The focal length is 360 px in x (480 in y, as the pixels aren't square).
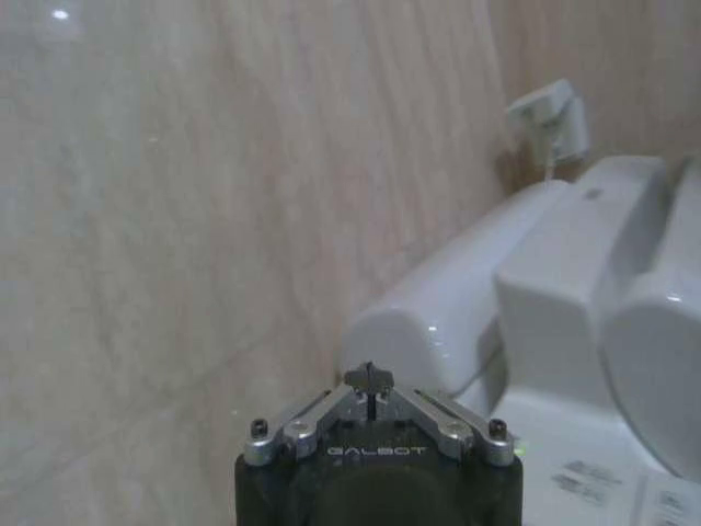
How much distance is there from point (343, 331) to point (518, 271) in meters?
0.202

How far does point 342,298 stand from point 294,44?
0.224 meters

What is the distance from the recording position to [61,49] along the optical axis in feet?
0.862

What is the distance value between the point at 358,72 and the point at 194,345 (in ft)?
1.075

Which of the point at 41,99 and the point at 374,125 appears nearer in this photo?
the point at 41,99

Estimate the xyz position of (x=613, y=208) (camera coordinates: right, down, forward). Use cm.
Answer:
(22.8, -4.1, 31.1)

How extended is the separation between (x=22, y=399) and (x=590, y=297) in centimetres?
37.1

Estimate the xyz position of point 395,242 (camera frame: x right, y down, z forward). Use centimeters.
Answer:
(5.6, -2.8, 48.2)

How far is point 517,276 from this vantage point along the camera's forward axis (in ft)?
0.862

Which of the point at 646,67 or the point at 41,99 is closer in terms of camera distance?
the point at 41,99

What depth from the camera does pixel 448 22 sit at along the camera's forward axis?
0.641m

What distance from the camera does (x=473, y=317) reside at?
0.324 meters

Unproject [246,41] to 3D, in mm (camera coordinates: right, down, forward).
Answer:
(-111, -177, 364)

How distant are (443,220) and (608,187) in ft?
0.790

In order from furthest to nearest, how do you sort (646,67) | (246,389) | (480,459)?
(646,67) > (246,389) > (480,459)

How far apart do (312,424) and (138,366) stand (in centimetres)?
20.3

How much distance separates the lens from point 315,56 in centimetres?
42.3

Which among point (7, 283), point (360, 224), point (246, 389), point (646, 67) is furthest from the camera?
point (646, 67)

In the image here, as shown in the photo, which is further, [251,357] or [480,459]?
[251,357]

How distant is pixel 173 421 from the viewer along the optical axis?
11.13 inches

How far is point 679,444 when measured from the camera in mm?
211

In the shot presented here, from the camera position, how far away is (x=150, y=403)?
274mm

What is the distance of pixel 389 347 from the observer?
12.97 inches
